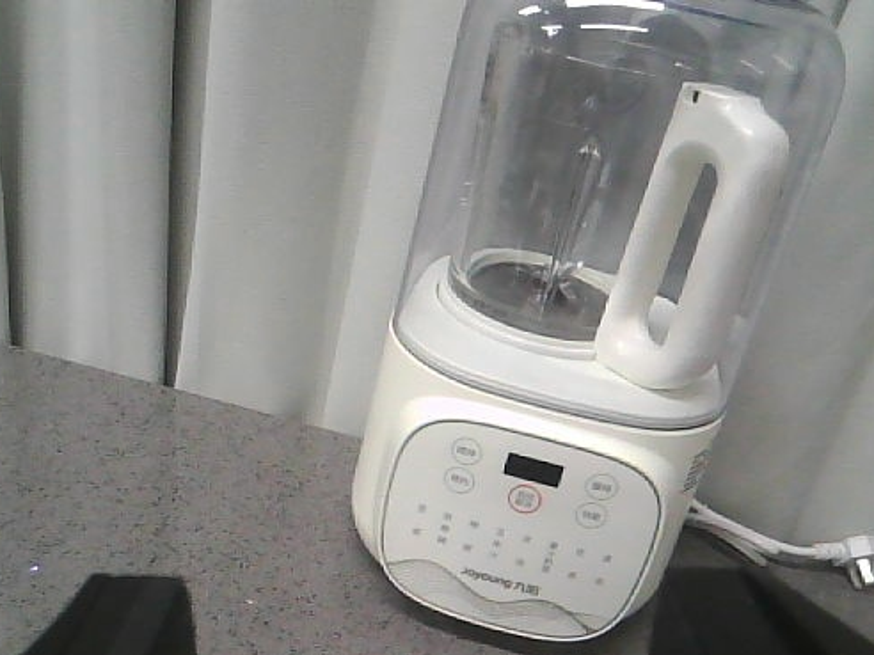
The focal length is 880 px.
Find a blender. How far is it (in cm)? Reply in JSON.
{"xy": [553, 481], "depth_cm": 46.5}
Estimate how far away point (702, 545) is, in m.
0.661
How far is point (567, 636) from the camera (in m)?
0.510
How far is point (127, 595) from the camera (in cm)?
10.1
